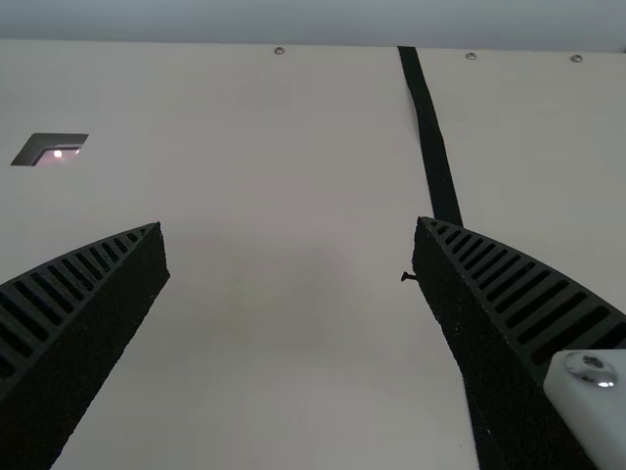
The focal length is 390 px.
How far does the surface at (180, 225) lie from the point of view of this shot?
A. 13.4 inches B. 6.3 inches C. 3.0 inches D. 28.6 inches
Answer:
A
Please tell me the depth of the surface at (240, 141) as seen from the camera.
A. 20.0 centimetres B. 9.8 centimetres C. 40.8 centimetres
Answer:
C
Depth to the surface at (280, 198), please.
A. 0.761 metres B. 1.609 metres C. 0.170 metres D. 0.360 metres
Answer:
D
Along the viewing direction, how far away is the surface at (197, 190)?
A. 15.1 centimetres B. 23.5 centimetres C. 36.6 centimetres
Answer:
C
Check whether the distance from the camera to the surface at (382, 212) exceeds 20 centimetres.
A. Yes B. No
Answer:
A
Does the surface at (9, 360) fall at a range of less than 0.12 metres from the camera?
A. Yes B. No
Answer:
A
